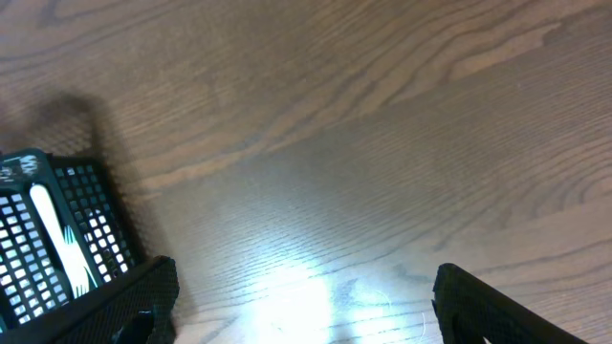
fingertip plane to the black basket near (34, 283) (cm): 20
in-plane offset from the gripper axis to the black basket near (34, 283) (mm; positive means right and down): [-319, 202]
